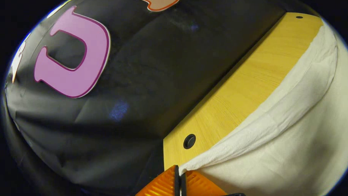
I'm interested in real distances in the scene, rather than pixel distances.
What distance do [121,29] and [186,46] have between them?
191 mm

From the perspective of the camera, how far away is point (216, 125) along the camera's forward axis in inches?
11.39

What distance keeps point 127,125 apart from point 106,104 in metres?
0.109

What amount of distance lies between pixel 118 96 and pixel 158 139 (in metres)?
0.256

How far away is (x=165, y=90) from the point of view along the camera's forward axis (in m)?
0.362

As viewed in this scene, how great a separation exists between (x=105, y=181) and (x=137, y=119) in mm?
384

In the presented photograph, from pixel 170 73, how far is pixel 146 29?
16.1cm

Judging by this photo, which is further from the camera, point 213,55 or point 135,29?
point 213,55

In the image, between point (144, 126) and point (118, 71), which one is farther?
point (144, 126)

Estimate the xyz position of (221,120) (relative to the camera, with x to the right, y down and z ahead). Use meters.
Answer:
(0.121, 0.064, 0.287)

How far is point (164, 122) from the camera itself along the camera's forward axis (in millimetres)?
417

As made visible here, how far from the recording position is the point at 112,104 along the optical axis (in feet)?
1.078

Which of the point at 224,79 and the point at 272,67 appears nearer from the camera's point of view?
the point at 272,67

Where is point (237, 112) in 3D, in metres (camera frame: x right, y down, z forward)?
(0.151, 0.036, 0.261)

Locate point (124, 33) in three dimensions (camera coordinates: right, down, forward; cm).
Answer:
(-13.0, -19.5, 25.9)

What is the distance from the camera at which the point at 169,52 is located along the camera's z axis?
31.6 centimetres

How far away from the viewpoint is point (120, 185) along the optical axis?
0.377 meters

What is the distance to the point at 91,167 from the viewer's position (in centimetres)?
33.9

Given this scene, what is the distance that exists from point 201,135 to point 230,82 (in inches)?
8.31

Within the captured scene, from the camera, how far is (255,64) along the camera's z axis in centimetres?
31.3

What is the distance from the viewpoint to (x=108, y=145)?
36.9 centimetres
